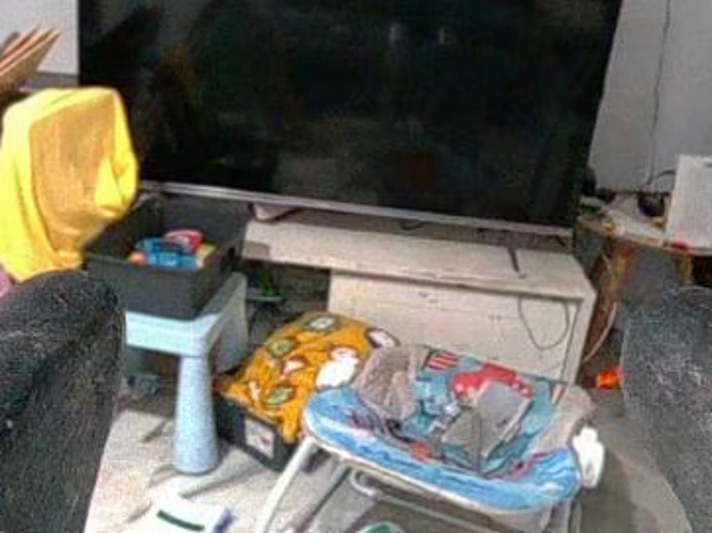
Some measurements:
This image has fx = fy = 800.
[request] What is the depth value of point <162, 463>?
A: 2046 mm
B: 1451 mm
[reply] B
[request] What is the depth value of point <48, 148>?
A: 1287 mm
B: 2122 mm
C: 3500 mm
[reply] A
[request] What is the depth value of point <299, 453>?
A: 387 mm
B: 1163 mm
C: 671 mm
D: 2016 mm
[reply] B
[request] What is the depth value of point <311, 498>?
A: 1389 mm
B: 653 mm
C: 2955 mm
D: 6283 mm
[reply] A
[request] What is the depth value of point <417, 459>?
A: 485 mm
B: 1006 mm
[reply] B
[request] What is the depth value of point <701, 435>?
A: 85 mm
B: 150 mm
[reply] A
